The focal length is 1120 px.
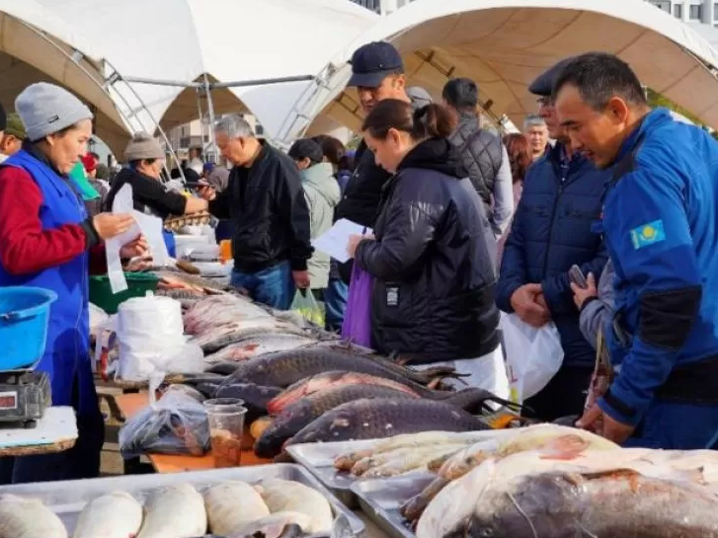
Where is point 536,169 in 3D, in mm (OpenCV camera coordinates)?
(833, -467, 5230)

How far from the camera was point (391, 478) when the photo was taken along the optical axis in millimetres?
2599

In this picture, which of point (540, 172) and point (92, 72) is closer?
point (540, 172)

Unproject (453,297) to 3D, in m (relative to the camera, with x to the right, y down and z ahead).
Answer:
(0.45, 0.14, 5.29)

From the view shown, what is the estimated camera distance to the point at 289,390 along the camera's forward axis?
12.2ft

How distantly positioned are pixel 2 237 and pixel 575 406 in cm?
252

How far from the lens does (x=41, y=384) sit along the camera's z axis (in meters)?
3.91

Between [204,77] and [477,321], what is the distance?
19.5 metres

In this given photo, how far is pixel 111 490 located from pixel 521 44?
80.5 ft

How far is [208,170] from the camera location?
20.5 metres

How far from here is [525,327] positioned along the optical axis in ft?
15.3

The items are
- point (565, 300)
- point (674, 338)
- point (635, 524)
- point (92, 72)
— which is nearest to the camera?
point (635, 524)

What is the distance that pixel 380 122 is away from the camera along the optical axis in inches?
208

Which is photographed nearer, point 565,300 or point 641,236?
point 641,236

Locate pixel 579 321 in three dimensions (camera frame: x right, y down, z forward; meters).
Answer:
(0.86, 0.20, 4.37)

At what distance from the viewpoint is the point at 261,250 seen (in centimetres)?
768

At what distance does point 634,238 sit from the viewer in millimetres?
3150

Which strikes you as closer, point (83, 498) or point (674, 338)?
point (83, 498)

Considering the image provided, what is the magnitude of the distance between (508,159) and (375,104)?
2643 mm

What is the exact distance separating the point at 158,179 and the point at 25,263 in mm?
5769

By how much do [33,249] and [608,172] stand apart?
233 cm

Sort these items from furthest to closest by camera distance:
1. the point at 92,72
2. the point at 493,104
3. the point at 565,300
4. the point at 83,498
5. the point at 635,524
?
the point at 493,104 → the point at 92,72 → the point at 565,300 → the point at 83,498 → the point at 635,524

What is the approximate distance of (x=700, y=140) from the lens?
3.38 meters
